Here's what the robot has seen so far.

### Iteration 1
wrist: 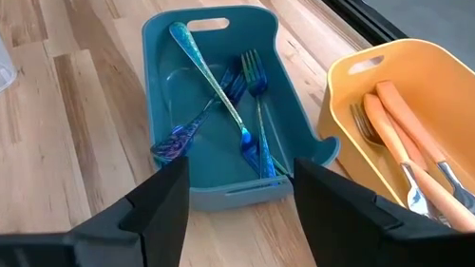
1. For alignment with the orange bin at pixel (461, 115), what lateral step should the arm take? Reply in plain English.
Maybe 9.2 in to the right.
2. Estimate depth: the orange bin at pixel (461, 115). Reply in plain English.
12.0 in, roughly.

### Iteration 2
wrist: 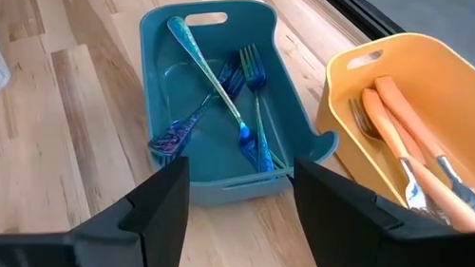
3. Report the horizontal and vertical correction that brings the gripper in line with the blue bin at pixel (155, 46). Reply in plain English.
3.0 in to the left and 0.3 in up.
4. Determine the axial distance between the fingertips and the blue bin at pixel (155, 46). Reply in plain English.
9.4 in forward.

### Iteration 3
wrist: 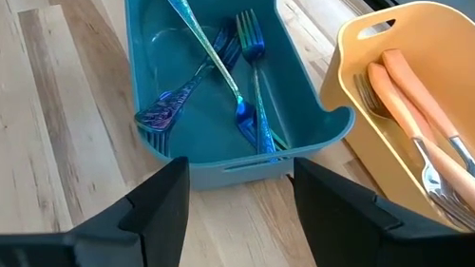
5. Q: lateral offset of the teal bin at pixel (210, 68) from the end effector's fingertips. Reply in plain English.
That's 0.6 in to the left.
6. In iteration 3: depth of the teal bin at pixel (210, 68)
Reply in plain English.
The teal bin at pixel (210, 68) sits about 10.8 in away.

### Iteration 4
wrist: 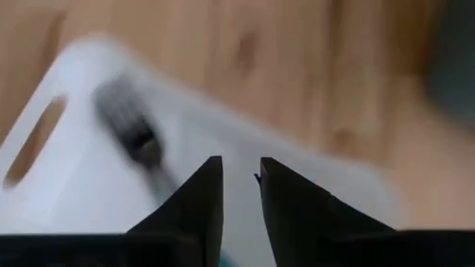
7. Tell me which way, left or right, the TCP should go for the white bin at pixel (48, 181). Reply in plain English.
Left, I think.
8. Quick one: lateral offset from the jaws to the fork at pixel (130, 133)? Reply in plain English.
It's 2.9 in to the left.

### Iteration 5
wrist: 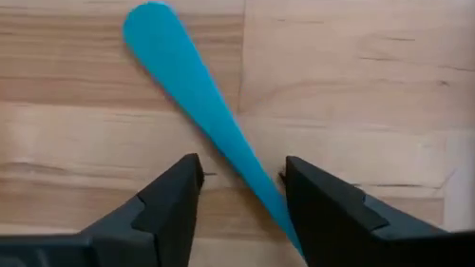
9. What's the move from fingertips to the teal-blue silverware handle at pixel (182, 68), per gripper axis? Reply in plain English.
The move is 0.9 in to the left, 1.3 in up and 0.3 in forward.

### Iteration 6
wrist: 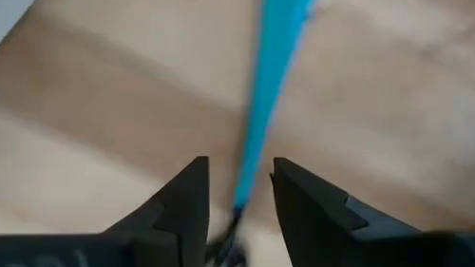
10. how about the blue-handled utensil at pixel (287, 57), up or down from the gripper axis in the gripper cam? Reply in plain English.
Nudge it up.
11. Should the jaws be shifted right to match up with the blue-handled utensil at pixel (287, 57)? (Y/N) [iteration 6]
Y
